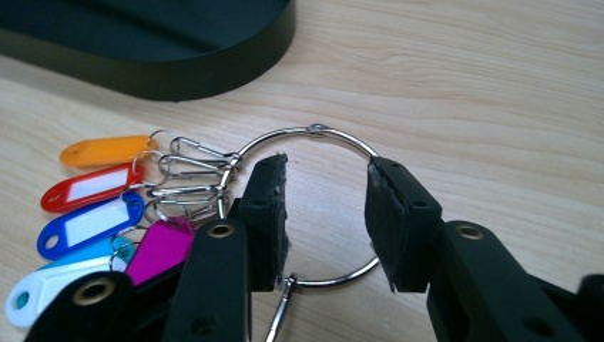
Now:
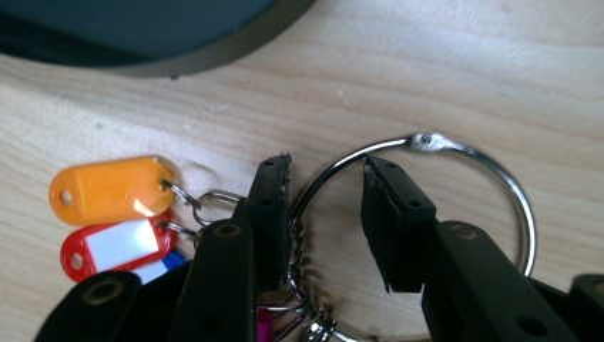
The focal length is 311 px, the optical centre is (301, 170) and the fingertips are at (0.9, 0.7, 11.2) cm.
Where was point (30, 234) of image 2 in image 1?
[29, 184]
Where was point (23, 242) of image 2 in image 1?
[18, 190]
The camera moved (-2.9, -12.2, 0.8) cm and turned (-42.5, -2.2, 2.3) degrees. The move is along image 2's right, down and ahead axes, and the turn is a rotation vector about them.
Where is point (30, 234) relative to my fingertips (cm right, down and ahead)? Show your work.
Same point in image 1: (29, 184)
Lens distortion: small
Without the rotation = (29, 184) rotated by (42.5, 2.2, -2.3) degrees = (-25, -69)
Disparity in y = -69 - 234 = -303 px
Pixels from centre = -69 - 170 = -239 px
Depth = (focal length * move down - pixels from centre * move ahead) / disparity = (311 * (-12.2) - (-239) * 0.8) / (-303) = (-3794.2 - (-191.2)) / (-303) = -3603 / (-303) = 11.9 cm
Right of the camera = (x - centre x) * depth / focal length = (30 - 301) * 11.9 / 311 = -10.4 cm
Down from the camera = (y - centre y) * depth / focal length = (234 - 170) * 11.9 / 311 = 2.4 cm
Offset = (right, down, depth) - fingertips = (-10.4, 2.4, 11.9) - (0.9, 0.7, 11.2) = (-11.3, 1.7, 0.7) cm
Would the fingertips close on that exact spot? no
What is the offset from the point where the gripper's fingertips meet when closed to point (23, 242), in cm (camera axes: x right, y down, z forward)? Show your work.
Same point in image 1: (18, 190)
Lens distortion: small
Without the rotation = (18, 190) rotated by (42.5, 2.2, -2.3) degrees = (-33, -59)
Disparity in y = -59 - 242 = -301 px
Pixels from centre = -59 - 170 = -229 px
Depth = (focal length * move down - pixels from centre * move ahead) / disparity = (311 * (-12.2) - (-229) * 0.8) / (-301) = (-3794.2 - (-183.2)) / (-301) = -3611 / (-301) = 12.0 cm
Right of the camera = (x - centre x) * depth / focal length = (23 - 301) * 12.0 / 311 = -10.7 cm
Down from the camera = (y - centre y) * depth / focal length = (242 - 170) * 12.0 / 311 = 2.8 cm
Offset = (right, down, depth) - fingertips = (-10.7, 2.8, 12.0) - (0.9, 0.7, 11.2) = (-11.6, 2.1, 0.8) cm
Would the fingertips close on that exact spot? no
